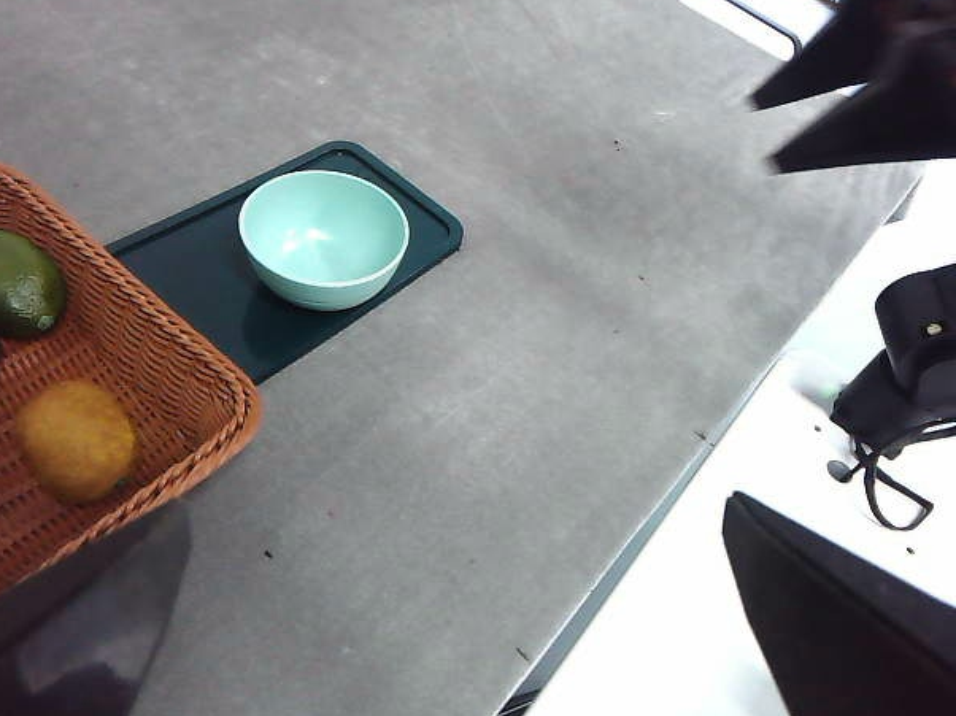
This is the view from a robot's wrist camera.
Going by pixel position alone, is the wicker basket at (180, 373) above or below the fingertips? The wicker basket at (180, 373) appears above the fingertips in the image.
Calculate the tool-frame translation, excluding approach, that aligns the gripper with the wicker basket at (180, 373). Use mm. It's 170 mm to the left and 100 mm down.
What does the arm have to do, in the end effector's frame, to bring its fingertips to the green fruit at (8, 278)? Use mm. The fingertips will meet the green fruit at (8, 278) after a gripper-frame move of 272 mm to the left, 46 mm down and 317 mm forward.
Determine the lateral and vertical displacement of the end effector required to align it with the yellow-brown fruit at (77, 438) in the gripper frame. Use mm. To center the yellow-brown fruit at (77, 438) on the tool axis, the gripper moves 205 mm to the left and 113 mm down.
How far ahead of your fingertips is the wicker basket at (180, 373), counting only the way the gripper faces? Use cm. Looks like 30 cm.
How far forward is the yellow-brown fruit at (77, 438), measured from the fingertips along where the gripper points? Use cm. 24 cm in the pointing direction.
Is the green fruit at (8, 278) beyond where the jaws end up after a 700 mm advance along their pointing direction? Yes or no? no
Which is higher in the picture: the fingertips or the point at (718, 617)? The fingertips are higher in the picture.
